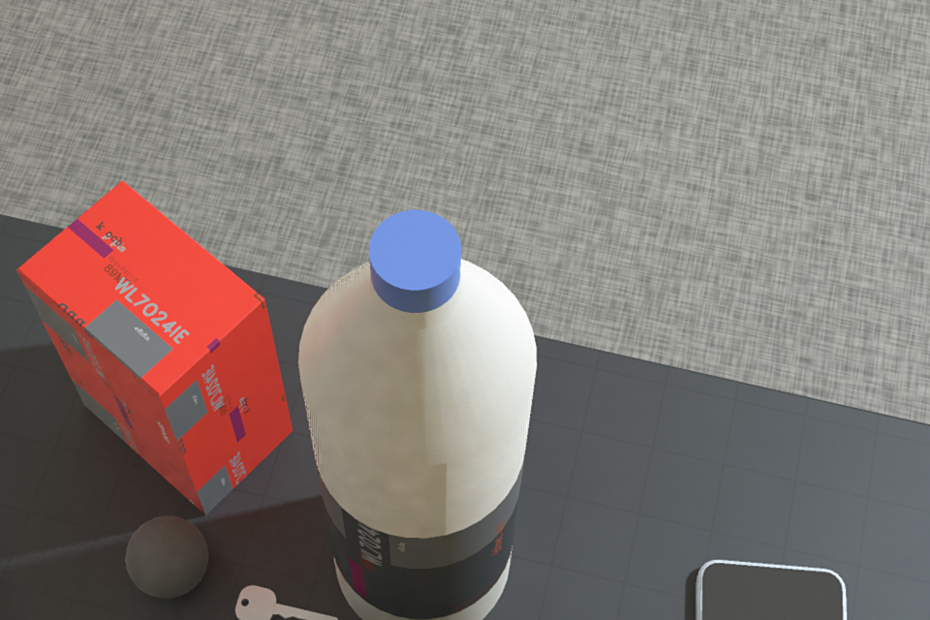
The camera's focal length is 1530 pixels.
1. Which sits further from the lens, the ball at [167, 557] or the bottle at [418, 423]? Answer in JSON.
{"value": "ball"}
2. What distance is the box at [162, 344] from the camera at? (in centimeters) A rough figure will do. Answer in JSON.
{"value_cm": 66}
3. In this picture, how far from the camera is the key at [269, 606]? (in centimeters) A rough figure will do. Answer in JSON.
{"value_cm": 75}
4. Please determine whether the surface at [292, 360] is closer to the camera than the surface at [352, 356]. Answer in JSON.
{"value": false}
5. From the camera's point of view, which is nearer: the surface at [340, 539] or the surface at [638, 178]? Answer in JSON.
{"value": "surface at [340, 539]"}
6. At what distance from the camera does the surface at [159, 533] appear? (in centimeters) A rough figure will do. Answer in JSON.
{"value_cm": 73}
